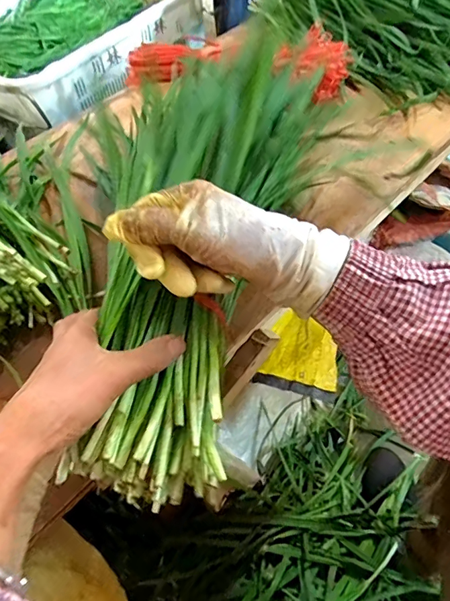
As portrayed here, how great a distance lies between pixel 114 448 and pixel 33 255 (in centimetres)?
25.5

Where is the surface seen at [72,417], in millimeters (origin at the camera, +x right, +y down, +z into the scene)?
(-81, 62, 238)

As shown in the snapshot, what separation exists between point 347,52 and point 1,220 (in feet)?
1.57

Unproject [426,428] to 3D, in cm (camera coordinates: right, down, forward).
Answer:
(11.5, 7.3, 25.6)

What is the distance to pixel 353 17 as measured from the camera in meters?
0.64

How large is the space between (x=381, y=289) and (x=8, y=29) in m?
1.25

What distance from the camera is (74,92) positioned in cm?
100.2

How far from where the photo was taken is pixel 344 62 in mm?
583

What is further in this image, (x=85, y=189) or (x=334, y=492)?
(x=334, y=492)

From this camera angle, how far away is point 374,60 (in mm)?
622

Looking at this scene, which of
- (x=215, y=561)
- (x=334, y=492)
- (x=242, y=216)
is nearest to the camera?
(x=242, y=216)

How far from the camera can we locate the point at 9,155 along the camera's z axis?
60.0cm

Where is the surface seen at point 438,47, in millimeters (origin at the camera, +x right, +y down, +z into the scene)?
(281, -333, 590)

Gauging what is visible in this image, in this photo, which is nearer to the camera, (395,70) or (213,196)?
(213,196)

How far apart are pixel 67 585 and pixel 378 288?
35.5cm

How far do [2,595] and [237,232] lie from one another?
0.20 metres

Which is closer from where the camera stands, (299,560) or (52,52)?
(299,560)

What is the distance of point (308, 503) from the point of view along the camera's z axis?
2.262ft

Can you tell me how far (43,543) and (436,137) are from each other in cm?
61.2

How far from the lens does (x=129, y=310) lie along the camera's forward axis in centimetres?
30.1

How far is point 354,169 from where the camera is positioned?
1.704 ft

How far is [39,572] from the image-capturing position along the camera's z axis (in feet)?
1.22

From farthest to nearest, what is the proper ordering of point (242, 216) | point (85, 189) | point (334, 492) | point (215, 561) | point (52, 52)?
point (52, 52), point (334, 492), point (215, 561), point (85, 189), point (242, 216)
